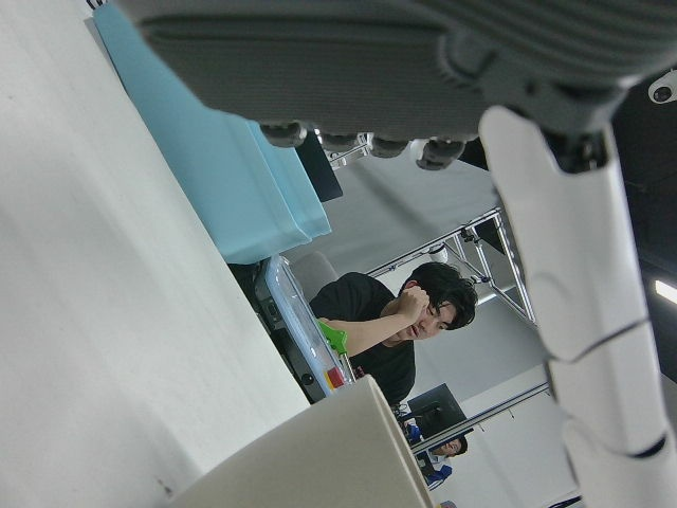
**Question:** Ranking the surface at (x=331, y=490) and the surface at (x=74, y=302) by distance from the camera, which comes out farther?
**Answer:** surface at (x=74, y=302)

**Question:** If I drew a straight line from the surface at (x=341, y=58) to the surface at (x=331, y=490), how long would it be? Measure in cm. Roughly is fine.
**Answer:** 12

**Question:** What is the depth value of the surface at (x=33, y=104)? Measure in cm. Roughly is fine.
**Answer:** 25

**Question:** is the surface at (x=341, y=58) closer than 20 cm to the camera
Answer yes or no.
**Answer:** Yes.

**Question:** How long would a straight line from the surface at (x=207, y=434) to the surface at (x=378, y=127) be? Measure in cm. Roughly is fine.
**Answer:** 22

